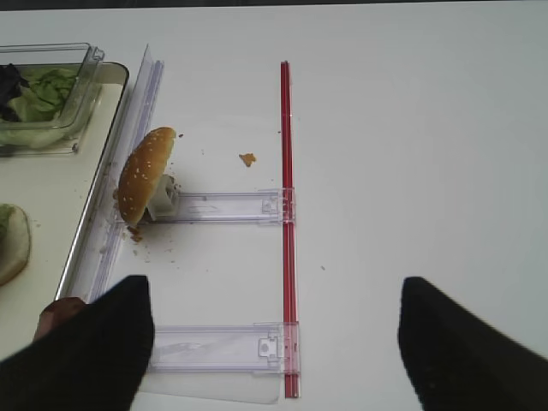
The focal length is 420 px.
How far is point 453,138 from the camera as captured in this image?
0.46 m

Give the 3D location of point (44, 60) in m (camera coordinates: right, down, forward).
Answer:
(-0.282, -0.161, 0.512)

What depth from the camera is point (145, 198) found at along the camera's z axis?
0.34 m

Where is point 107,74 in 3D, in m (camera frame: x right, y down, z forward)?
(-0.205, -0.143, 0.511)

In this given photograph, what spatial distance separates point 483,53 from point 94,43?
1.700 feet

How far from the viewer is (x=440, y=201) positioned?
16.10 inches

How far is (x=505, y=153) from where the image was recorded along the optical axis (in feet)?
1.46

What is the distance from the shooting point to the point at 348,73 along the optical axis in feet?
1.74

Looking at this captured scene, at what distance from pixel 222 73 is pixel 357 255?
11.73 inches

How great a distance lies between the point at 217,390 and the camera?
0.31 meters

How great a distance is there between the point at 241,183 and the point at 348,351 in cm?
19.1

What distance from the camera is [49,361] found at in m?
0.07

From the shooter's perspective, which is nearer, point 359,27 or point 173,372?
point 173,372

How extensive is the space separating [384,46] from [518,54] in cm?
17.0

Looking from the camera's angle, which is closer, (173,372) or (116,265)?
(173,372)

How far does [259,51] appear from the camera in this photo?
56.0cm

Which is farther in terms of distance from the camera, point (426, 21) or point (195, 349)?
point (426, 21)

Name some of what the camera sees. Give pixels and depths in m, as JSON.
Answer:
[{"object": "plain bun", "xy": [146, 175], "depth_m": 0.334}]
